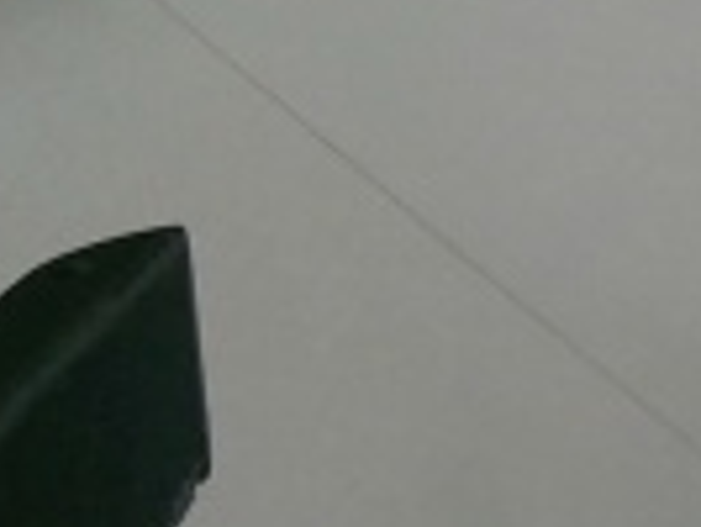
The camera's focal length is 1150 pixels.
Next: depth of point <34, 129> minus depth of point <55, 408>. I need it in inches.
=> 10.4
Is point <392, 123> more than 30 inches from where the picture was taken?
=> no
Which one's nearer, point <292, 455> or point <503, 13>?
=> point <292, 455>
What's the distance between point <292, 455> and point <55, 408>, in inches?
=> 6.9
